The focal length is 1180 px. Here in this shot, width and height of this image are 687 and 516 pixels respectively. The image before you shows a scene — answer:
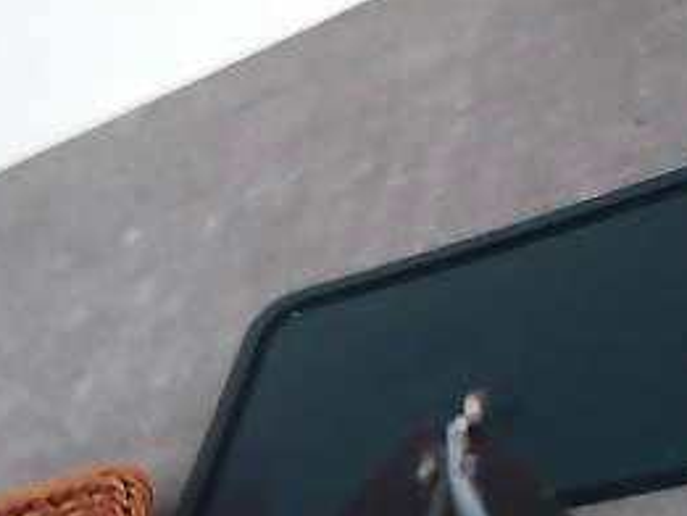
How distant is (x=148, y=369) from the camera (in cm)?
66.5

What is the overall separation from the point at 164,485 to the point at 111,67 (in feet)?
1.565

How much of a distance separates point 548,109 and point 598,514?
26.8 centimetres

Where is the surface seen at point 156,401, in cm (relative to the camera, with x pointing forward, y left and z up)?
(63.6, 9.7, -7.5)

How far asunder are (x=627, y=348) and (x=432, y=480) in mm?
353

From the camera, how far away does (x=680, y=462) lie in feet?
1.303

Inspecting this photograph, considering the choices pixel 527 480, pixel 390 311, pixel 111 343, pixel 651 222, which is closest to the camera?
pixel 527 480

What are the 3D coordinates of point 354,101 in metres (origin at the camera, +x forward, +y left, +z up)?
(0.761, -0.007, 0.101)

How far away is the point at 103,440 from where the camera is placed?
0.638m

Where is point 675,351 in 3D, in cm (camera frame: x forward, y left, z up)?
(43.4, -12.3, -3.5)

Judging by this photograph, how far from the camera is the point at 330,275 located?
0.625 meters

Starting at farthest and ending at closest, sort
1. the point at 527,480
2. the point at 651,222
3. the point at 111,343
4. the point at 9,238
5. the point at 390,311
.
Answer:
the point at 9,238 > the point at 111,343 > the point at 390,311 > the point at 651,222 > the point at 527,480

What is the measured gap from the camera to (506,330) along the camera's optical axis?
499mm

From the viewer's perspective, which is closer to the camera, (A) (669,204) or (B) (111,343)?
(A) (669,204)

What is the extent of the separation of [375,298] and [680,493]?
21.2 centimetres

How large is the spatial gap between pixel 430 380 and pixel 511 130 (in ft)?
0.581

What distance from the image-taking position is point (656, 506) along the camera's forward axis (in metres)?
0.400

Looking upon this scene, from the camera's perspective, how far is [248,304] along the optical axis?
2.144 feet

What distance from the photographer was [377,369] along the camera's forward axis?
0.532m

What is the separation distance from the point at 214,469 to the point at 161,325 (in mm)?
163

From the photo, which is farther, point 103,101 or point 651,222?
point 103,101

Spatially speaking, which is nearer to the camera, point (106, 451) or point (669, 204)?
point (669, 204)

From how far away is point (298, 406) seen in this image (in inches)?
21.58
